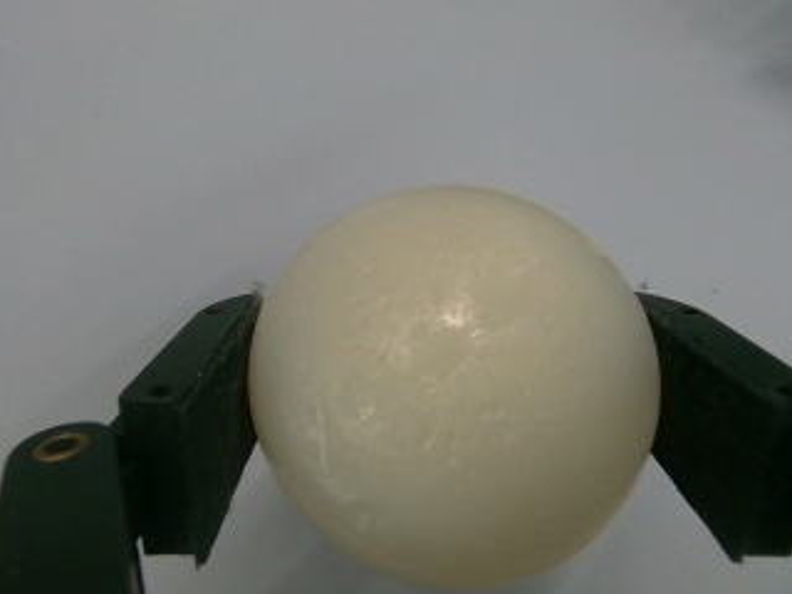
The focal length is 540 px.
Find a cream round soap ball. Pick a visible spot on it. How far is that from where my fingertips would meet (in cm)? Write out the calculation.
Where the fingertips would meet: pixel (432, 333), depth ≈ 11.4 cm
Cream round soap ball: pixel (456, 374), depth ≈ 7.1 cm
Ahead = object depth − fingertip depth = 7.1 − 11.4 = -4.3 cm
Right of the fingertips ≈ 0.0 cm
Down from the fingertips ≈ 0.3 cm
Distance = √(ahead² + right² + down²) = √((-4.3)² + 0.0² + 0.3²) = 4.3 cm
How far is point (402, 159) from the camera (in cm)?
19.0
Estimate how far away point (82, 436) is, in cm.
6.6
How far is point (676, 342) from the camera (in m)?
0.082
